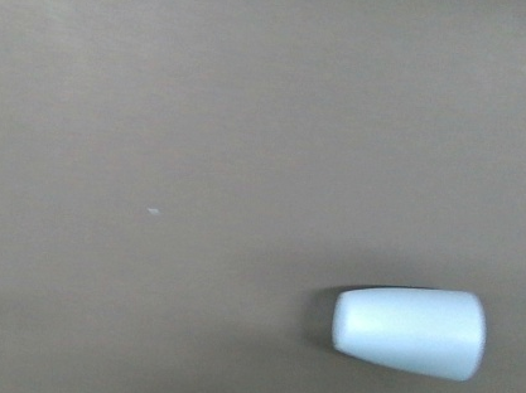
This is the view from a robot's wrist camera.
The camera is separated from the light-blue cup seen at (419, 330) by 39 cm.
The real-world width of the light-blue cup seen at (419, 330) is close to 7 cm.
